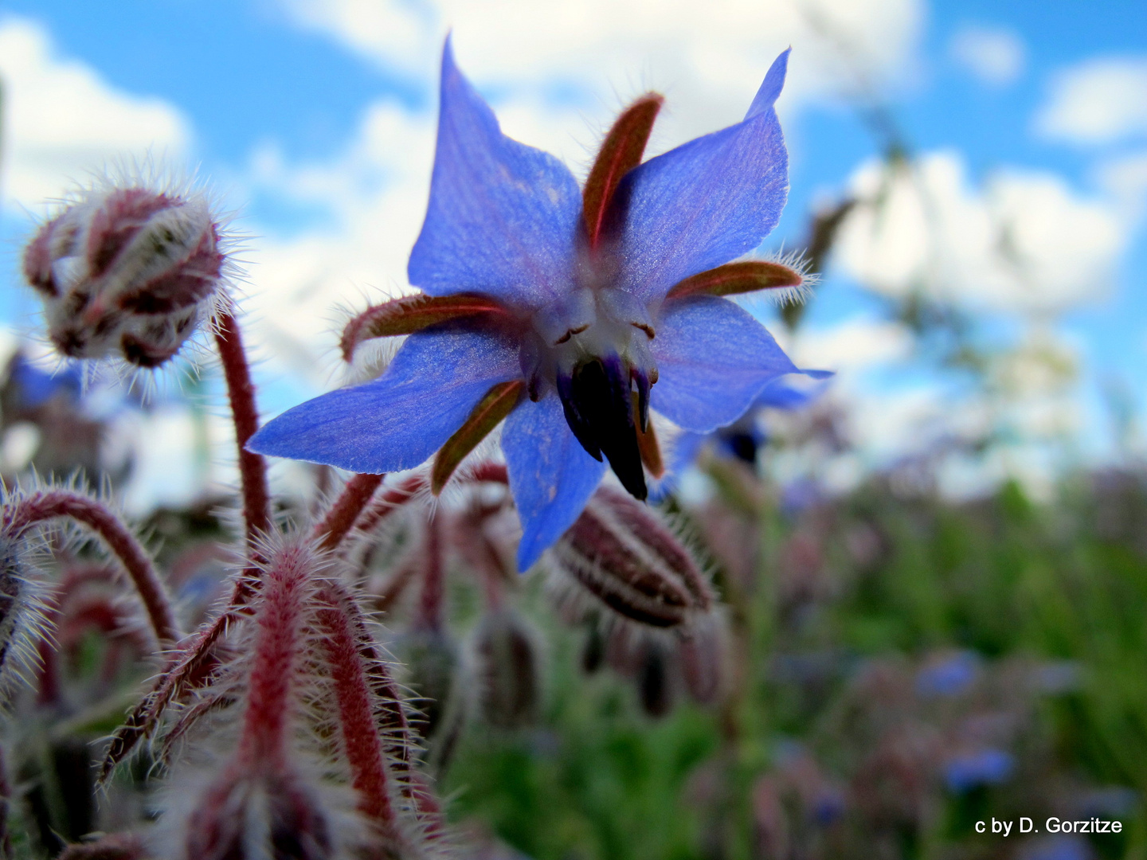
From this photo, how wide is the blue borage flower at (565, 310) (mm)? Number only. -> 27
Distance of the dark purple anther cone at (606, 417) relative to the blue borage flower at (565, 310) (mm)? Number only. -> 6
